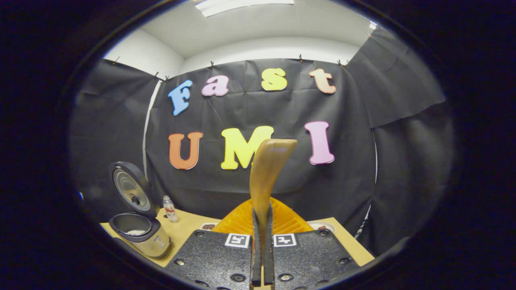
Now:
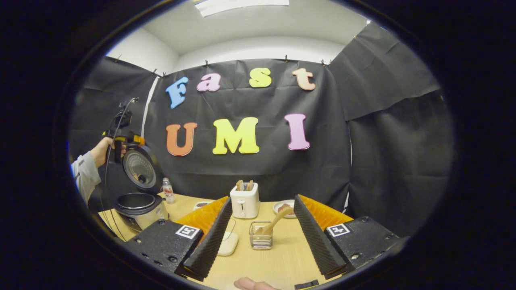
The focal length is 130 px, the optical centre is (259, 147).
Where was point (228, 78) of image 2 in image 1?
[237, 80]
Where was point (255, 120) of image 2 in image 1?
[270, 129]
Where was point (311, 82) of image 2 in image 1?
[330, 84]
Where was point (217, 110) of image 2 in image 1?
[225, 118]
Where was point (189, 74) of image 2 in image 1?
[193, 77]
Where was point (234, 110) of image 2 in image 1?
[244, 118]
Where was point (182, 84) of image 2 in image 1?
[185, 88]
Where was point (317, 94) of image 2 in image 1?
[339, 98]
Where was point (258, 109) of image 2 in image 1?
[273, 116]
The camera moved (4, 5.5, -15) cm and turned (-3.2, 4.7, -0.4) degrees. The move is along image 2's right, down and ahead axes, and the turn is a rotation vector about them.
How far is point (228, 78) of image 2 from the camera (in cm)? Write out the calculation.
Match in image 1: (237, 80)
Lens distortion: too large to triangulate
Depth by eye ~ 102.7 cm
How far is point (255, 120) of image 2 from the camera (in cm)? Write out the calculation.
Match in image 1: (270, 129)
Lens distortion: too large to triangulate
Depth by eye ~ 99.9 cm
